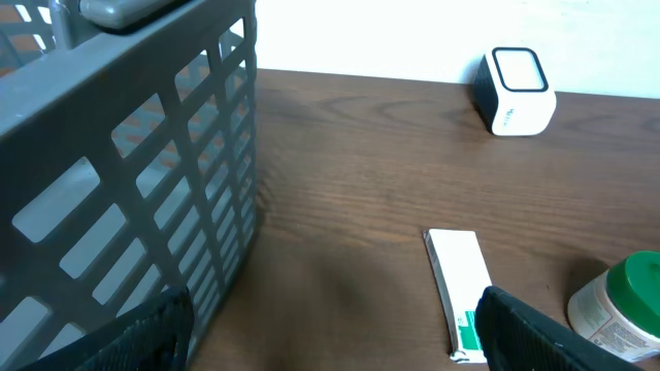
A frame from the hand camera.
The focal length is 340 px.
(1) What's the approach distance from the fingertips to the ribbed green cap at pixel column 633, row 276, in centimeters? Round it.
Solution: Approximately 13 cm.
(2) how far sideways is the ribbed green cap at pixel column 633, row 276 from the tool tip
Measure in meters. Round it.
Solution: Right by 0.23 m.
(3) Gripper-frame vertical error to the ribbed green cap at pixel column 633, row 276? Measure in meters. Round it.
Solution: Down by 0.10 m.
